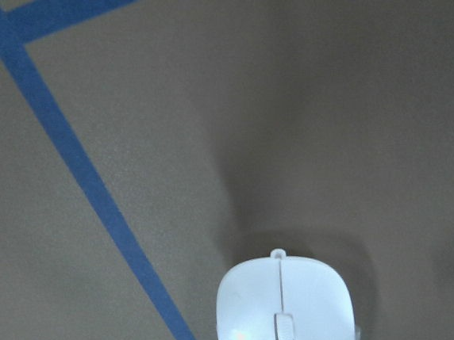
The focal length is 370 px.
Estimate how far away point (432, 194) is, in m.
0.139
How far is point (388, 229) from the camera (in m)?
0.148
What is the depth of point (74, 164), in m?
0.140
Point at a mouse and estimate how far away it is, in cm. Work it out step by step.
Position in the image: (286, 316)
Edges: (217, 314), (353, 314)
Size in pixels = 353 - 217 = 136 px
Actual size: about 5.5 cm
Distance = focal length * actual size / size in pixels = 370 * 5.5 / 136 = 15.0 cm
